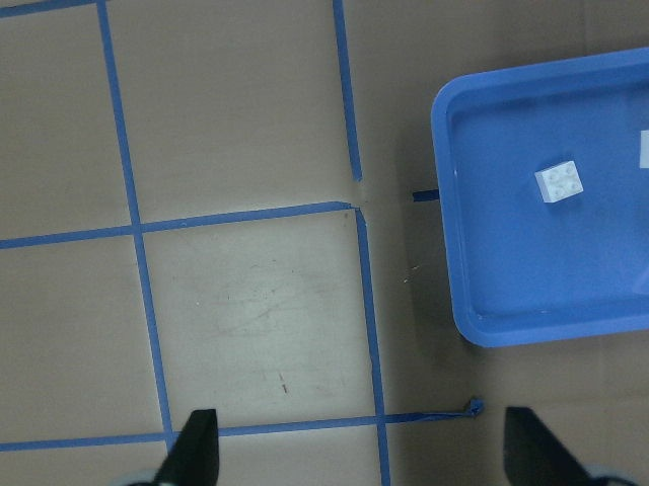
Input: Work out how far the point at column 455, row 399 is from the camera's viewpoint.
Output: Around 511 millimeters.
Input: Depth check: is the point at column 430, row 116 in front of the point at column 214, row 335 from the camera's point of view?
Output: Yes
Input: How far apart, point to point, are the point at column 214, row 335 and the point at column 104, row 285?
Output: That's roughly 133 millimeters.
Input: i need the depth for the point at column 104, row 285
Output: It's roughly 518 millimeters from the lens.
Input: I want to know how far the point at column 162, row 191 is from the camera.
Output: Roughly 502 millimeters from the viewpoint.
